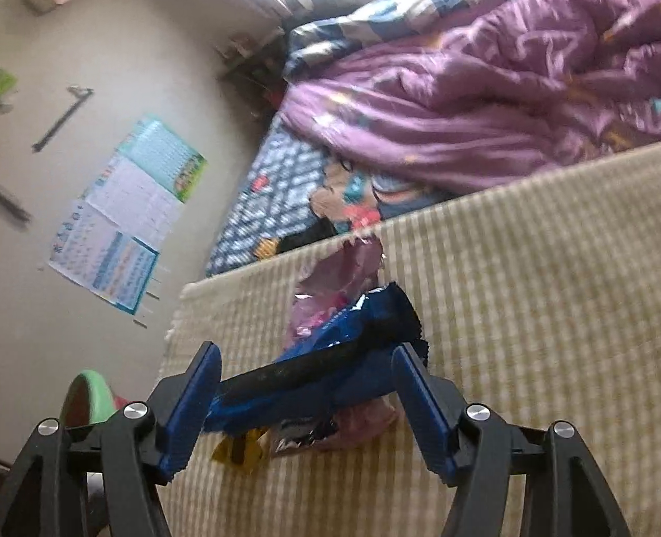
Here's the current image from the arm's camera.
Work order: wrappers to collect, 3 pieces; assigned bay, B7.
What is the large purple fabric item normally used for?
It is normally used to cover a person and keep them warm in bed.
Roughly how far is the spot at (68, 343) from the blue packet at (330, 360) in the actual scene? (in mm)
My estimate is 1562 millimeters.
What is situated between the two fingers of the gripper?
A crumpled blue and black wrapper
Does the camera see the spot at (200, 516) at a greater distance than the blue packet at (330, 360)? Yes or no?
yes
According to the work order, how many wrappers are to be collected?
The work order states that 3 pieces are to be collected.
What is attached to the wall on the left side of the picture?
Printed sheets of paper in white and light blue are attached to the wall.
